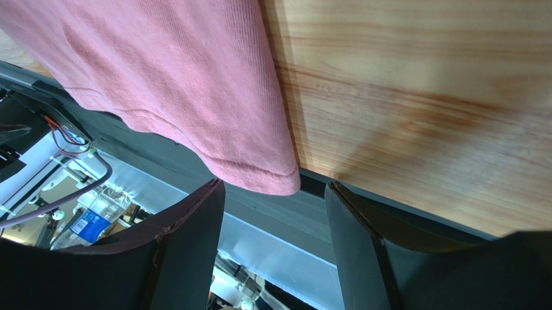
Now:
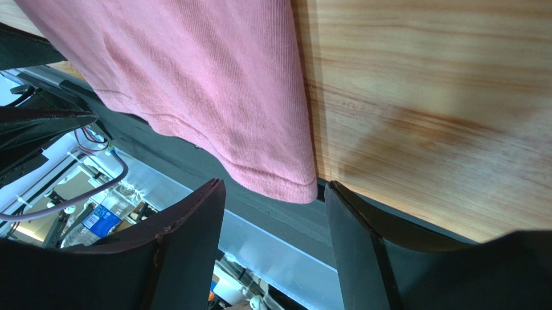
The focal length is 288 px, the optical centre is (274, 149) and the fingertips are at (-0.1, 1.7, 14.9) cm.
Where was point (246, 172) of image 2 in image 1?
[225, 165]
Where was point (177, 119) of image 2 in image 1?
[151, 114]
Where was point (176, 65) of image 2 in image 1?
[141, 54]
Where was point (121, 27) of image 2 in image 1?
[79, 15]
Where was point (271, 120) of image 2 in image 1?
[245, 108]
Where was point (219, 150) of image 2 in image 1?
[196, 144]
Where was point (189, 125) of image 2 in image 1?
[164, 120]
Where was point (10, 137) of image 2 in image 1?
out of view
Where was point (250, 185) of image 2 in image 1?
[230, 179]
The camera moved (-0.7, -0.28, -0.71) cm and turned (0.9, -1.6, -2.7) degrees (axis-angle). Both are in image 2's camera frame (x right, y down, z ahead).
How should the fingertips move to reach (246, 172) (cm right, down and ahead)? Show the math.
Same point in image 1: (225, 165)
Lens distortion: small
Without the rotation = (225, 165) rotated by (-0.9, 1.6, 2.7) degrees = (232, 167)
Shift in x = 232 - 246 = -14 px
Pixels from centre = 232 - 274 = -42 px
Depth = (focal length * move right - pixels from centre * move ahead) / shift = (288 * (-0.7) - (-42) * (-0.71)) / (-14) = (-201.6 - 29.82) / (-14) = -231.42 / (-14) = 16.5 cm
Right of the camera = (x - centre x) * depth / focal length = (246 - 274) * 16.5 / 288 = -1.6 cm
Down from the camera = (y - centre y) * depth / focal length = (172 - 149) * 16.5 / 288 = 1.3 cm
From the fingertips = (right, down, depth) - fingertips = (-1.6, 1.3, 16.5) - (-0.1, 1.7, 14.9) = (-1.5, -0.4, 1.6) cm
Would the fingertips close on that exact spot? maybe
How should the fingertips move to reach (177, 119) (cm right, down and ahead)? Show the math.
Same point in image 1: (151, 114)
Lens distortion: small
Without the rotation = (151, 114) rotated by (-0.9, 1.6, 2.7) degrees = (162, 113)
Shift in x = 162 - 177 = -15 px
Pixels from centre = 162 - 274 = -112 px
Depth = (focal length * move right - pixels from centre * move ahead) / shift = (288 * (-0.7) - (-112) * (-0.71)) / (-15) = (-201.6 - 79.52) / (-15) = -281.12 / (-15) = 18.7 cm
Right of the camera = (x - centre x) * depth / focal length = (177 - 274) * 18.7 / 288 = -6.3 cm
Down from the camera = (y - centre y) * depth / focal length = (119 - 149) * 18.7 / 288 = -1.9 cm
From the fingertips = (right, down, depth) - fingertips = (-6.3, -1.9, 18.7) - (-0.1, 1.7, 14.9) = (-6.2, -3.6, 3.8) cm
Would the fingertips close on that exact spot? no
